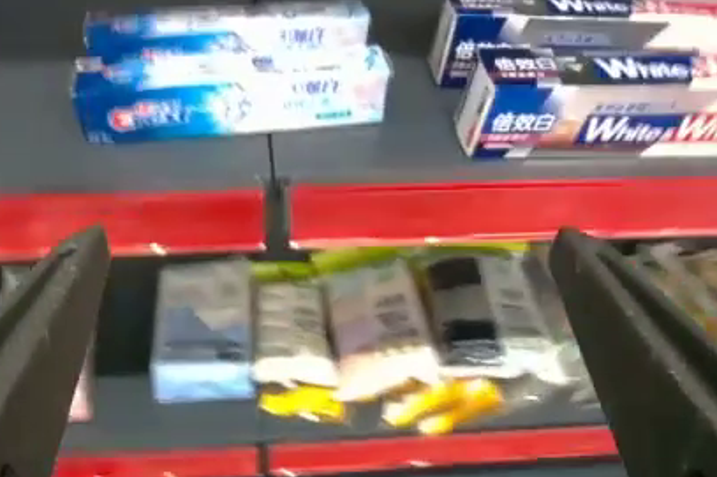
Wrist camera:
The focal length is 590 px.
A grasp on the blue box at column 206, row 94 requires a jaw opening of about 4.8 centimetres.
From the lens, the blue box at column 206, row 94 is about 35.9 centimetres away.
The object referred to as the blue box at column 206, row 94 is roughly 19.3 centimetres long.
